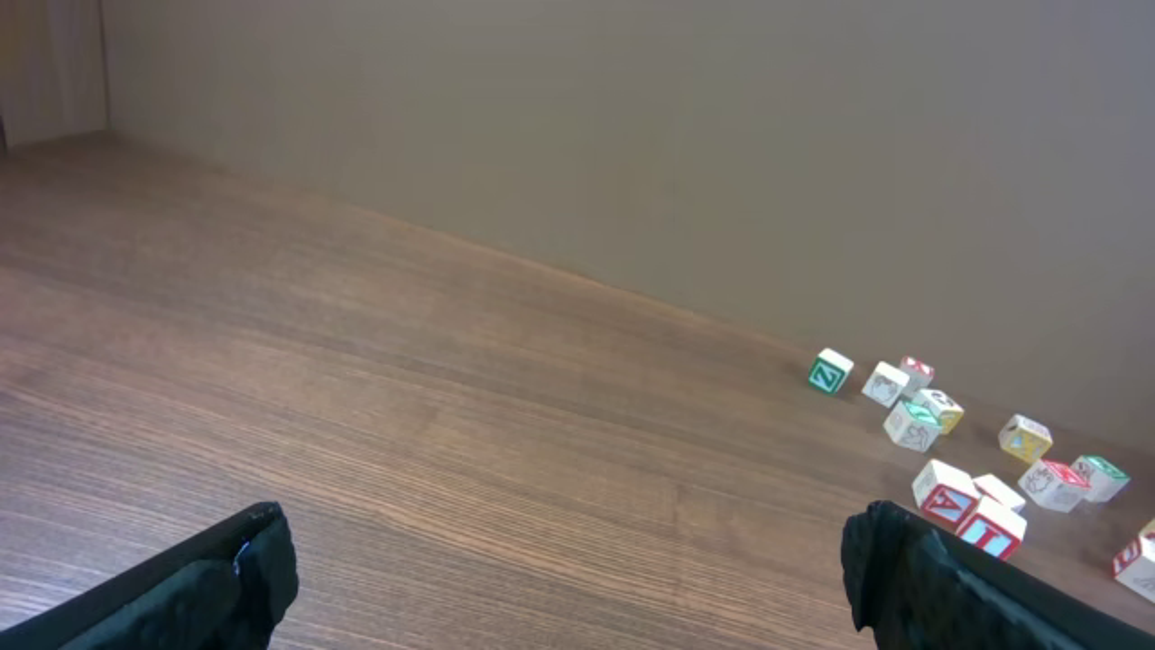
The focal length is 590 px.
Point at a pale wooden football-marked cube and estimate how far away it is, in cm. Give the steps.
Position in the image: (1056, 488)
Opposite edges: (1036, 502), (1071, 468)
Size in the image = √((1071 − 1036)² + (502 − 468)²) = 49 px
Real size ≈ 4.0 cm
Depth = focal length × real size ÷ size in the image = 590 × 4.0 ÷ 49 = 48.2 cm
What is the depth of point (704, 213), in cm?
59.2
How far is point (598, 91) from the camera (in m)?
0.55
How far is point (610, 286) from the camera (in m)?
0.64
